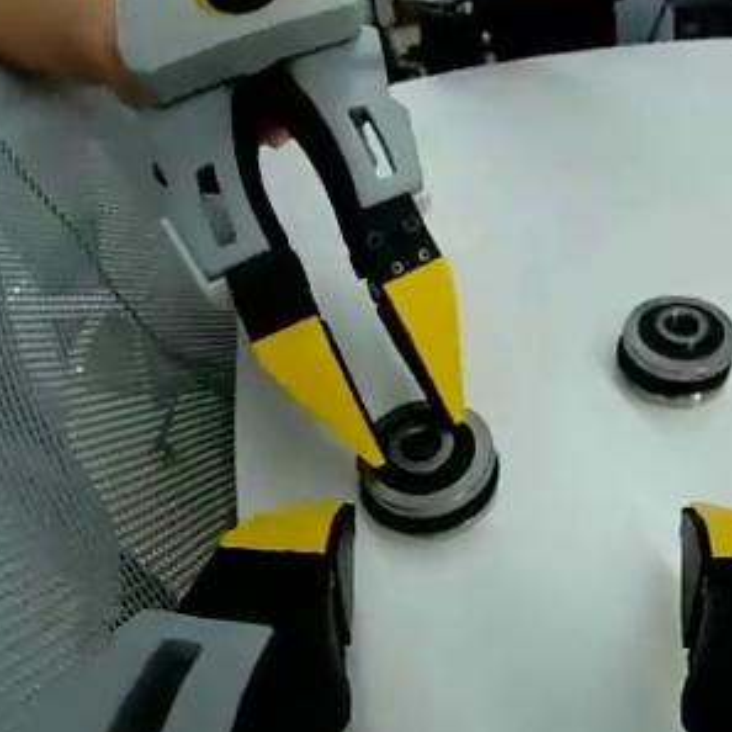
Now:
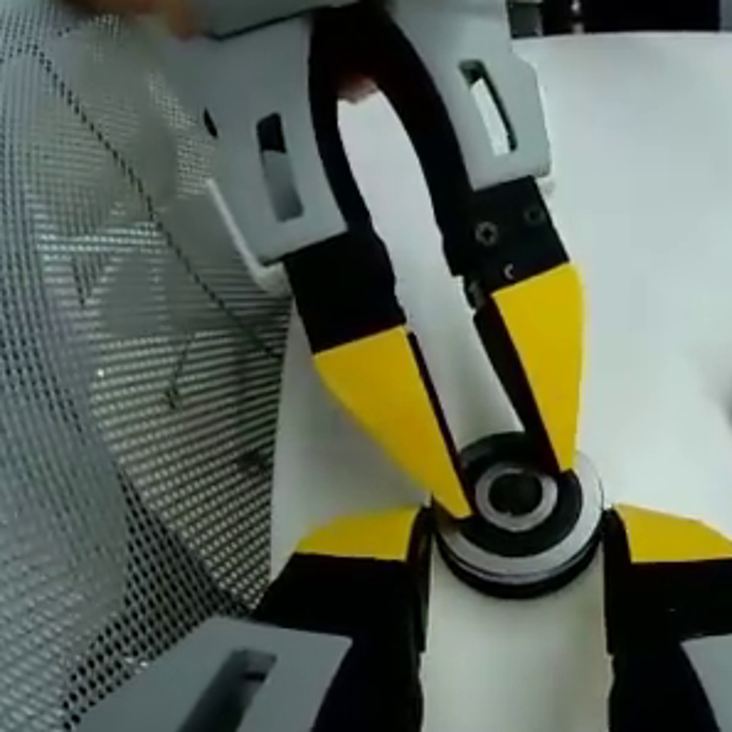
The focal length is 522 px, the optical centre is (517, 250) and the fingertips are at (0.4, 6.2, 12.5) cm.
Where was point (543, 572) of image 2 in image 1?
[449, 506]
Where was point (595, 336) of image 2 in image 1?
[468, 314]
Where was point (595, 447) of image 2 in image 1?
[487, 409]
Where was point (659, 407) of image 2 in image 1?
[547, 373]
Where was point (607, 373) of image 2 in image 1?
[500, 350]
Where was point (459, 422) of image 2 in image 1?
[375, 396]
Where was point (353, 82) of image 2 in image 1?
[272, 132]
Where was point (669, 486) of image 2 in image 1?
[560, 435]
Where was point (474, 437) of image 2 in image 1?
[389, 407]
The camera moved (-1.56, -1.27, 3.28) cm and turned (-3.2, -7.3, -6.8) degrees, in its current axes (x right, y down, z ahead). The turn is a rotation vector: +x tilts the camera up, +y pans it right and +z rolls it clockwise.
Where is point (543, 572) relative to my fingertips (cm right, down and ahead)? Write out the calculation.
In image 1: (449, 506)
Lens distortion: too large to triangulate
Depth by eye ≈ 10.2 cm
Right of the camera ≈ 0.6 cm
Down from the camera ≈ 7.3 cm
From the fingertips = (right, down, depth) - fingertips = (0.6, 7.3, 10.2) - (0.4, 6.2, 12.5) = (0.2, 1.1, -2.3) cm
Between the fingers? maybe
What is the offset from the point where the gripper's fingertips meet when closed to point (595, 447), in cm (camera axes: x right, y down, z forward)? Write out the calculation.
In image 1: (487, 409)
Lens distortion: too large to triangulate
Depth by eye ≈ 14.5 cm
Right of the camera ≈ 2.3 cm
Down from the camera ≈ 5.8 cm
From the fingertips = (right, down, depth) - fingertips = (2.3, 5.8, 14.5) - (0.4, 6.2, 12.5) = (1.9, -0.4, 2.0) cm
Between the fingers? no
